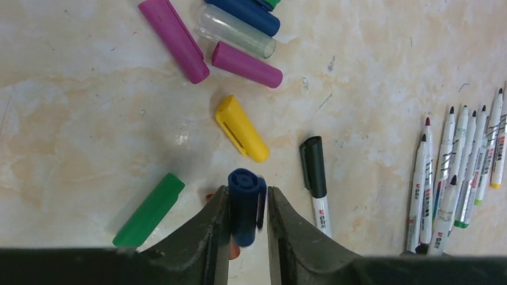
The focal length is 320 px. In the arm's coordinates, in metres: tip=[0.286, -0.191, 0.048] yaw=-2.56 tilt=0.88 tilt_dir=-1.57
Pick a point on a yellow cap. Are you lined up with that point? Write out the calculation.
Yellow cap: at (231, 118)
Going straight down, the gripper lands at: (248, 194)
Gap right in the picture: about 0.004 m
Gap up in the picture: about 0.035 m
Picture right, in the arm's axes = (cos(yaw), sin(yaw)) = (cos(-2.56), sin(-2.56)) = (-0.836, -0.549)
Picture up, in the arm's axes = (-sin(yaw), cos(yaw)) = (0.549, -0.836)
Move = gap right * picture right + gap up * picture up = 0.004 * (-0.836, -0.549) + 0.035 * (0.549, -0.836) = (0.016, -0.031) m
Goal = tip + move = (0.286, -0.191) + (0.016, -0.031) = (0.302, -0.222) m
Length of the move = sqrt(0.016^2 + (-0.031)^2) = 0.035 m
Lined up (within 0.02 m)? 0.035 >= 0.02, so no
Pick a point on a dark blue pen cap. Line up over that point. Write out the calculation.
Dark blue pen cap: at (246, 184)
Going straight down, the gripper lands at: (248, 194)
Gap right in the picture: about -0.011 m
Gap up in the picture: about 0.009 m
Picture right, in the arm's axes = (cos(yaw), sin(yaw)) = (cos(-2.56), sin(-2.56)) = (-0.836, -0.549)
Picture up, in the arm's axes = (-sin(yaw), cos(yaw)) = (0.549, -0.836)
Move = gap right * picture right + gap up * picture up = -0.011 * (-0.836, -0.549) + 0.009 * (0.549, -0.836) = (0.014, -0.001) m
Goal = tip + move = (0.286, -0.191) + (0.014, -0.001) = (0.300, -0.192) m
Length of the move = sqrt(0.014^2 + (-0.001)^2) = 0.014 m
Lined up to begin with (within 0.02 m)? 0.014 < 0.02, so yes
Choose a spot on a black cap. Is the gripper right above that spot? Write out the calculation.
Black cap: at (311, 151)
Going straight down, the gripper lands at: (248, 194)
Gap right in the picture: about 0.063 m
Gap up in the picture: about 0.011 m
Picture right, in the arm's axes = (cos(yaw), sin(yaw)) = (cos(-2.56), sin(-2.56)) = (-0.836, -0.549)
Picture up, in the arm's axes = (-sin(yaw), cos(yaw)) = (0.549, -0.836)
Move = gap right * picture right + gap up * picture up = 0.063 * (-0.836, -0.549) + 0.011 * (0.549, -0.836) = (-0.047, -0.044) m
Goal = tip + move = (0.286, -0.191) + (-0.047, -0.044) = (0.239, -0.235) m
Length of the move = sqrt((-0.047)^2 + (-0.044)^2) = 0.064 m
Lined up (within 0.02 m)? 0.064 >= 0.02, so no
